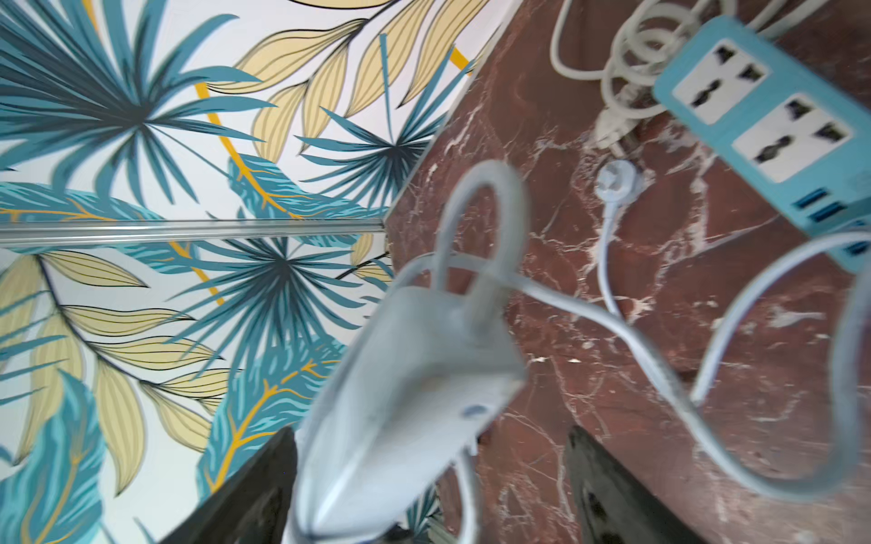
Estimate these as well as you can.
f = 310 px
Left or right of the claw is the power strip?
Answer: Relative to the end effector, the power strip falls on the right.
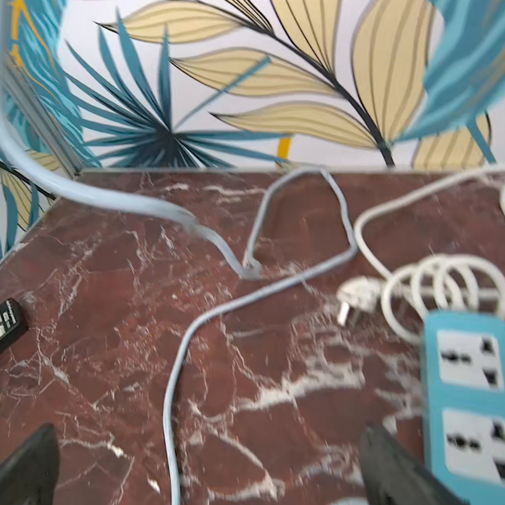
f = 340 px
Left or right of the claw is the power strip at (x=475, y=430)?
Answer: Relative to the end effector, the power strip at (x=475, y=430) falls on the right.
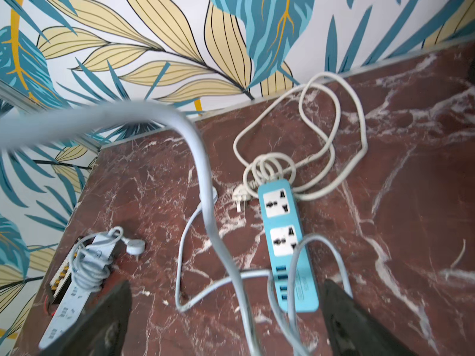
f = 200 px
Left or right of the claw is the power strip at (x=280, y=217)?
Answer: Relative to the end effector, the power strip at (x=280, y=217) falls on the right.
